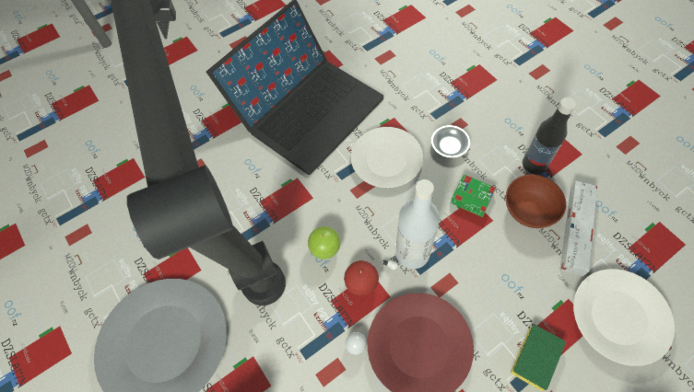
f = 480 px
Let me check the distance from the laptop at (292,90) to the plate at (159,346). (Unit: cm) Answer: 69.0 cm
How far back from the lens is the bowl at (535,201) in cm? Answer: 109.6 cm
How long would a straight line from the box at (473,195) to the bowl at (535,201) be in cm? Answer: 15.0 cm
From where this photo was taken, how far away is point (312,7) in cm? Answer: 143.5 cm
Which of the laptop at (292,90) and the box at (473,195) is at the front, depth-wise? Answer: the box
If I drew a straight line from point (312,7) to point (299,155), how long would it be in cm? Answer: 52.7 cm
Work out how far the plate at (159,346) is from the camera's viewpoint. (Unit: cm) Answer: 99.2 cm
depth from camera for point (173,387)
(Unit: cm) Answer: 94.8 cm
